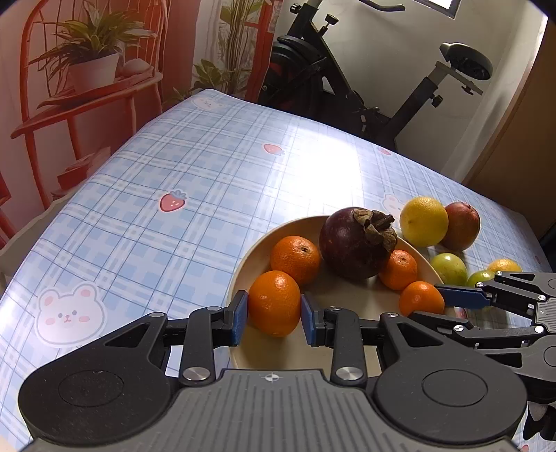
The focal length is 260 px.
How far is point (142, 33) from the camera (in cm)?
46.0
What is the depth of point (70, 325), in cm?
13.9
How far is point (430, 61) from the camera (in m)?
0.813
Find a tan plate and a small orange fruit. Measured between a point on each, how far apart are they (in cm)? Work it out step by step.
Tan plate: pixel (259, 350), depth: about 15.0 cm
Small orange fruit: pixel (275, 295), depth: about 14.2 cm
Offset in the image plane: about 3.9 cm
Depth offset = 15.0 - 14.2 = 0.8 cm
Total distance = sqrt(offset in the image plane^2 + depth offset^2) = sqrt(3.9^2 + 0.8^2) = 4.0 cm
